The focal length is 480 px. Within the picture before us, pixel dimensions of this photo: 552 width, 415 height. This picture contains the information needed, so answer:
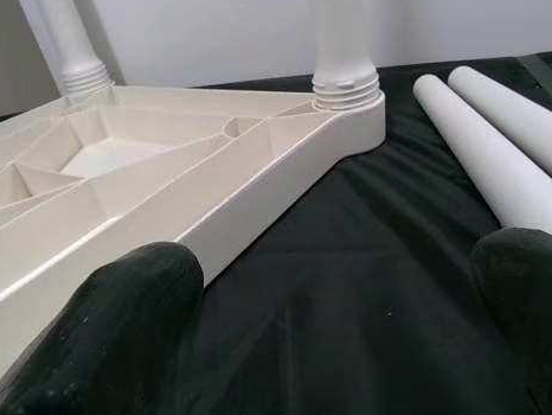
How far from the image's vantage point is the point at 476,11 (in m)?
0.463

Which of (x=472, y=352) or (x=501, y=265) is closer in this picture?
(x=501, y=265)

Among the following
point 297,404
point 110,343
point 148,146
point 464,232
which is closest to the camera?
point 110,343

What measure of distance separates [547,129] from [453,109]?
7.8 centimetres

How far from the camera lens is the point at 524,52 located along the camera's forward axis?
470 millimetres

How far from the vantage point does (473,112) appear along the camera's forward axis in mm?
292

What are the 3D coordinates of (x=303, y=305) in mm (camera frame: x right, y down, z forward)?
(12, 41, 203)

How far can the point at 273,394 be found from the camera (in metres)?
0.165

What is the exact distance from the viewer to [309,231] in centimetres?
25.5

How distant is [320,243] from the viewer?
24.3cm

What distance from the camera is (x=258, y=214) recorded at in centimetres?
25.1

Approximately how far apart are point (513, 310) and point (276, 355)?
0.112 metres

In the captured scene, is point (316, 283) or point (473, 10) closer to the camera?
point (316, 283)

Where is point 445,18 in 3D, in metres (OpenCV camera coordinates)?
(0.170, -0.189, 0.471)

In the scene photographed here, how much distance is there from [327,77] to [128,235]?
16.4cm

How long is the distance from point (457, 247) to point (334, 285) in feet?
0.191

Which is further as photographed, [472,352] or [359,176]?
[359,176]

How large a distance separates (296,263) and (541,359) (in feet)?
0.526

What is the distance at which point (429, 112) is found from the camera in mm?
334

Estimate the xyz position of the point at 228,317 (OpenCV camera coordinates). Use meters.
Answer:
(-0.020, 0.046, 0.205)

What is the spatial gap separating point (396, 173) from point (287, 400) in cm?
17.1

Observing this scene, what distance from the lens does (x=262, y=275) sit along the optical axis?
0.228 metres

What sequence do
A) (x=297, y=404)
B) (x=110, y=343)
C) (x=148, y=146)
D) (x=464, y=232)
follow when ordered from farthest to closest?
1. (x=148, y=146)
2. (x=464, y=232)
3. (x=297, y=404)
4. (x=110, y=343)
